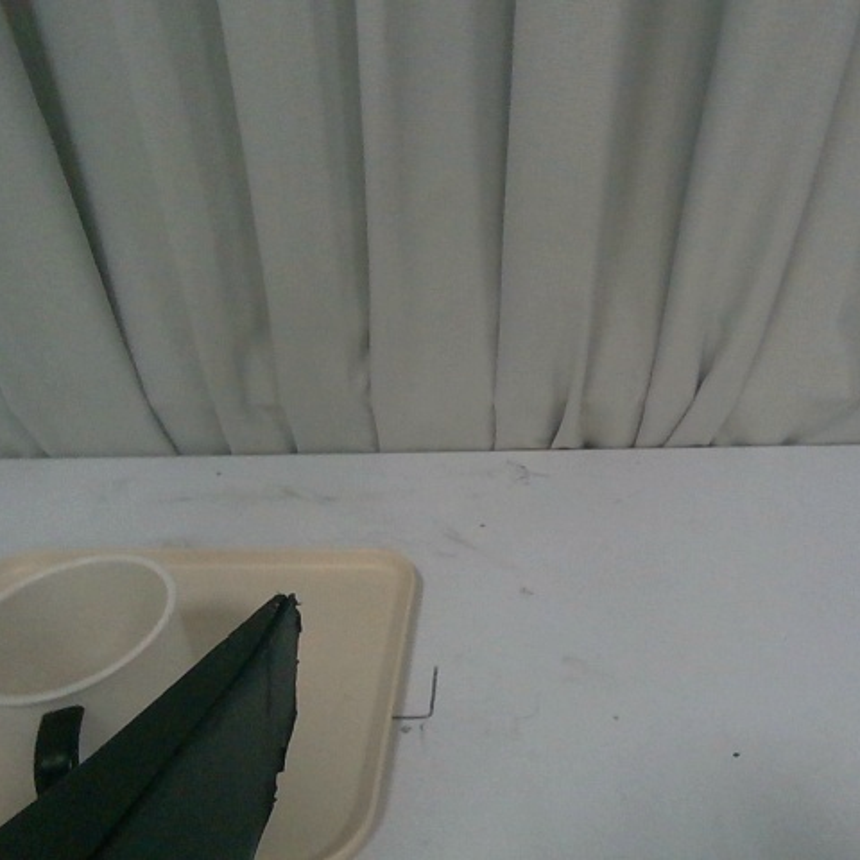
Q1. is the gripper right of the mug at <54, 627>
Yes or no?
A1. Yes

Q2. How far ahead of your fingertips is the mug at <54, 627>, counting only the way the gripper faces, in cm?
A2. 20.0

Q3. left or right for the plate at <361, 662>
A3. left

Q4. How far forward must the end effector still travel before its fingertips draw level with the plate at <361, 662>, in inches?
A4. 9.1

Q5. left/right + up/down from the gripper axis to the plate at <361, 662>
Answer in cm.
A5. left by 9.5, down by 26.5

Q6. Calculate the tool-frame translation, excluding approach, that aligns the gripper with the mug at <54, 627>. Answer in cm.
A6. left by 24.9, down by 20.8

